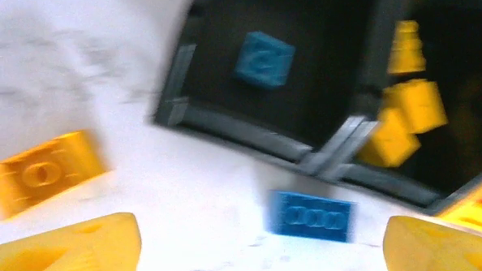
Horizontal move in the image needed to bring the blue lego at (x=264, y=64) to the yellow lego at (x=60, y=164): left.
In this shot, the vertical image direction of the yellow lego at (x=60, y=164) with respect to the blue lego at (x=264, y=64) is down.
